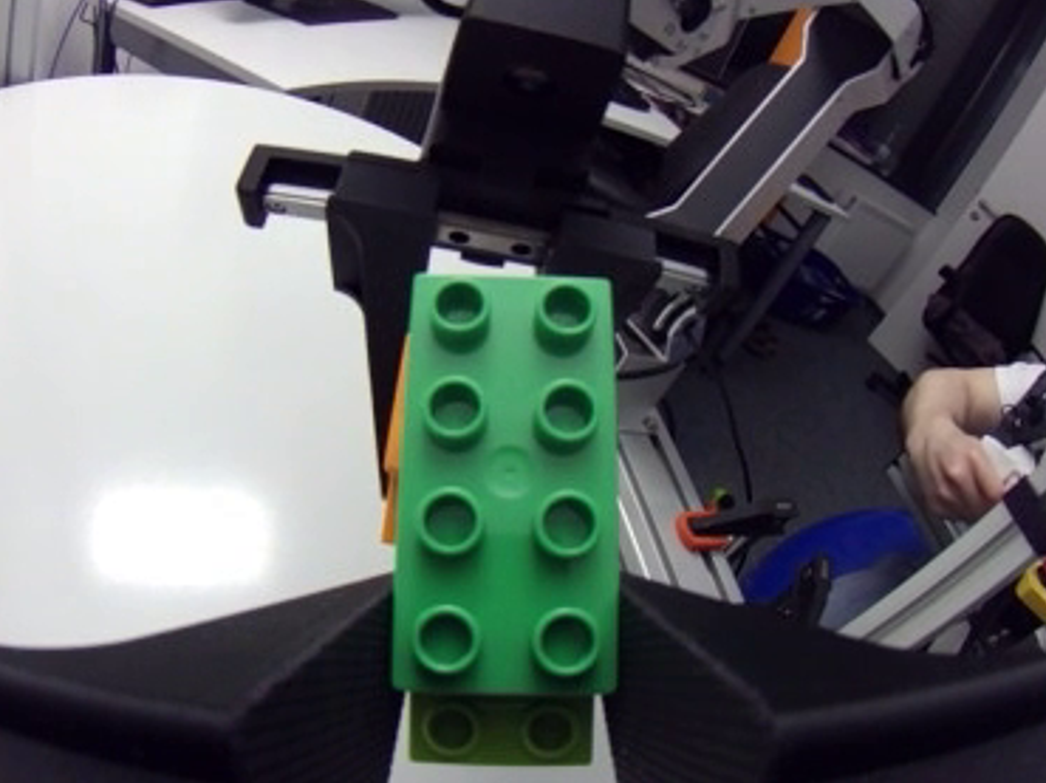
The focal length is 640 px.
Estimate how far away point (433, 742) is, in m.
0.09
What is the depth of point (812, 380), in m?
2.34
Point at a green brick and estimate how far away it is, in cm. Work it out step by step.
Location: (507, 473)
Endpoints: (503, 694), (511, 279)
Span in the image = √((511 - 503)² + (694 - 279)²) = 415 px
Real span ≈ 6.4 cm
Depth = focal length · real span / span in the image = 640 · 6.4 / 415 = 9.9 cm
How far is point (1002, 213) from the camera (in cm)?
228.3
